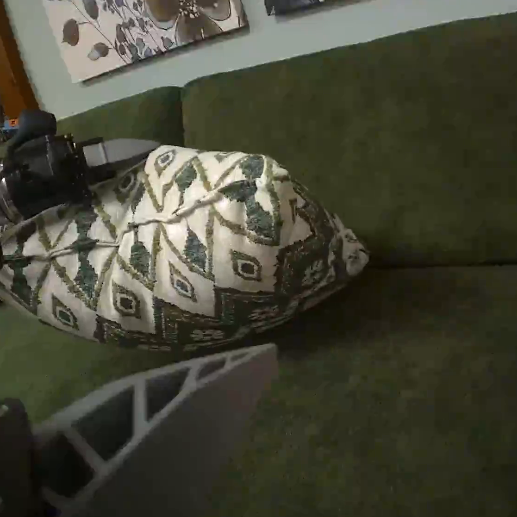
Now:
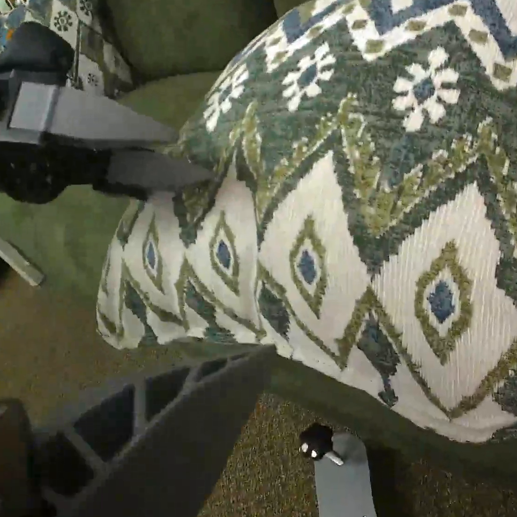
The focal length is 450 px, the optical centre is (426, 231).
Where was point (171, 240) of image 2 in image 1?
hidden
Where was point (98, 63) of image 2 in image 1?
hidden
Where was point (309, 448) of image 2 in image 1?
out of view
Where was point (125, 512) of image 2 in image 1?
on the gripper
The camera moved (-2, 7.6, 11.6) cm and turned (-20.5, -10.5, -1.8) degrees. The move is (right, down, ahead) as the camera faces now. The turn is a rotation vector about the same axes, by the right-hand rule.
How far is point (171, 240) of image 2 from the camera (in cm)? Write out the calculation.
Match in image 1: hidden, so can't triangulate
Depth by eye ~ 30.6 cm
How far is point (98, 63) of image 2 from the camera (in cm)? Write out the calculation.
Match in image 1: hidden, so can't triangulate
Depth by eye ~ 112.2 cm
